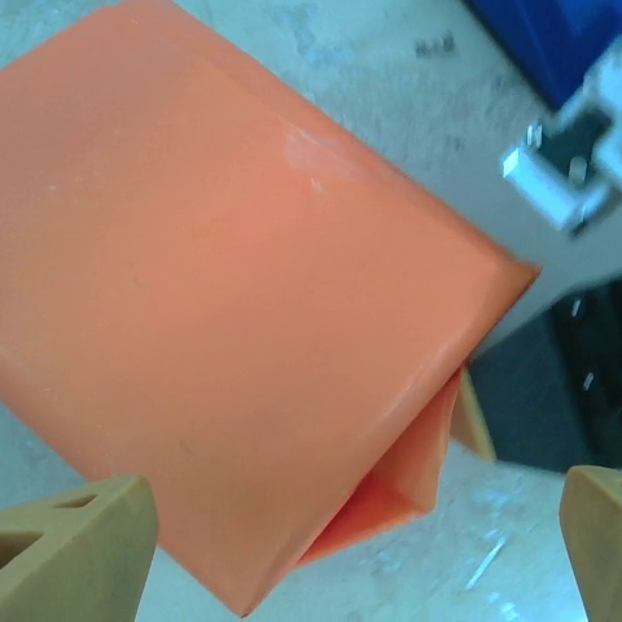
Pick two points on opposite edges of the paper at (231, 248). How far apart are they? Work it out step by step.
Actual size: about 15.3 cm
Endpoints: (72, 463), (328, 119)
Size in the image = sqrt((328 - 72)^2 + (463 - 119)^2) = 429 px
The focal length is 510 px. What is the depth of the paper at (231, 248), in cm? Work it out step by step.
Depth = focal length * actual size / size in the image = 510 * 15.3 / 429 = 18.2 cm
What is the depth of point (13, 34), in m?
0.293
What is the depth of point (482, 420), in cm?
18.6
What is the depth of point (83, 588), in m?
0.071
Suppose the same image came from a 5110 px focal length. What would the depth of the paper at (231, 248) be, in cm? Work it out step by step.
Depth = focal length * actual size / size in the image = 5110 * 15.3 / 429 = 182.2 cm
